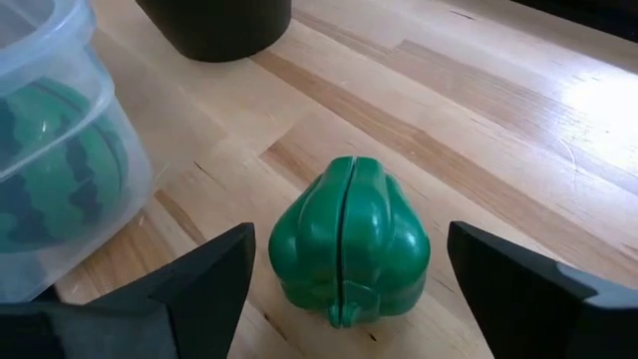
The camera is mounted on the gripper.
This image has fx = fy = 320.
Wider than 10 centimetres? I mean the green toy pepper.
[A] Yes
[B] No
B
distance from camera to the dark green striped ball?
[A] 5.1 centimetres
[B] 9.7 centimetres
B
Could you estimate how far the green toy pepper is from the camera?
[A] 8.4 centimetres
[B] 15.5 centimetres
[C] 4.6 centimetres
A
